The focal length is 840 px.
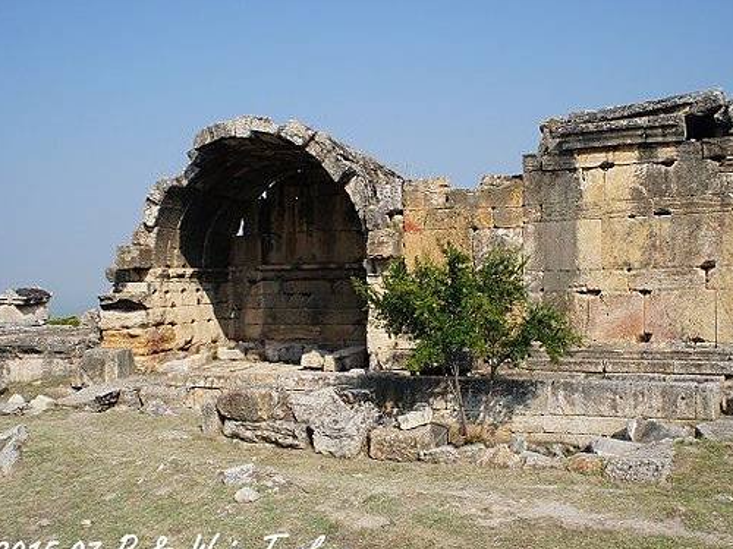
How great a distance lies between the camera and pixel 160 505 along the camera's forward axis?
775 centimetres

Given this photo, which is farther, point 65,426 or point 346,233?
point 346,233

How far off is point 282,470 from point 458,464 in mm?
1848

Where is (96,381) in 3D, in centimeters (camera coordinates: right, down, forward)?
(-458, 181, 1429)

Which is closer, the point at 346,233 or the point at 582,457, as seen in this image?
the point at 582,457

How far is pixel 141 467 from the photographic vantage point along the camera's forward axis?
901 cm

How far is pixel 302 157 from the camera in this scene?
15505 mm

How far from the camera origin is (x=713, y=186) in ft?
35.9

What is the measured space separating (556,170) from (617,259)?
1564 mm

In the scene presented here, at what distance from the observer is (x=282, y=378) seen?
525 inches

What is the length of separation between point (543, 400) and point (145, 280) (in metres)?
8.12

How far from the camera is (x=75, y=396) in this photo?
1310 cm

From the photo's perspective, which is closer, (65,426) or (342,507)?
(342,507)

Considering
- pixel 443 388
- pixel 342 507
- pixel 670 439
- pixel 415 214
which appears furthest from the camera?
pixel 415 214

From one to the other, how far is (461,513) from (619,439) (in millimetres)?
2951

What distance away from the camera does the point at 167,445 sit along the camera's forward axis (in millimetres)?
10013

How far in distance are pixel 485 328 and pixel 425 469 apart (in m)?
2.06

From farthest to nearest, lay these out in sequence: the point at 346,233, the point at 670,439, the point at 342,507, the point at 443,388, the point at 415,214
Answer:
the point at 346,233
the point at 415,214
the point at 443,388
the point at 670,439
the point at 342,507

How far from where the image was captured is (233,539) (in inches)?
266

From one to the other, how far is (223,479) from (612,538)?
12.3 ft

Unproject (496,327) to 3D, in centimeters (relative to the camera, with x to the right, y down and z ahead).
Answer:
(155, 63, 993)

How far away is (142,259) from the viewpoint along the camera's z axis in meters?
15.1

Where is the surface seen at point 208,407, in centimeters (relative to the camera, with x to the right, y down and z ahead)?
(-200, 169, 1065)
